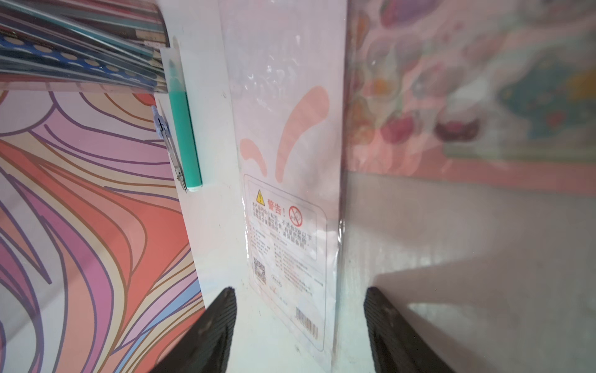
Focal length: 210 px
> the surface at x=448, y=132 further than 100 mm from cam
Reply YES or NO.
NO
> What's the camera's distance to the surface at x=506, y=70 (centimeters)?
Around 5.1 cm.
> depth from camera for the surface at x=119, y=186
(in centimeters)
Around 32.0 cm.
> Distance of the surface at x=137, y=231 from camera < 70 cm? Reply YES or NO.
YES
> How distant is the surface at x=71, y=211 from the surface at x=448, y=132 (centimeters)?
approx 43.0 cm
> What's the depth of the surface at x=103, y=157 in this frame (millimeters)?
305 mm from the camera.
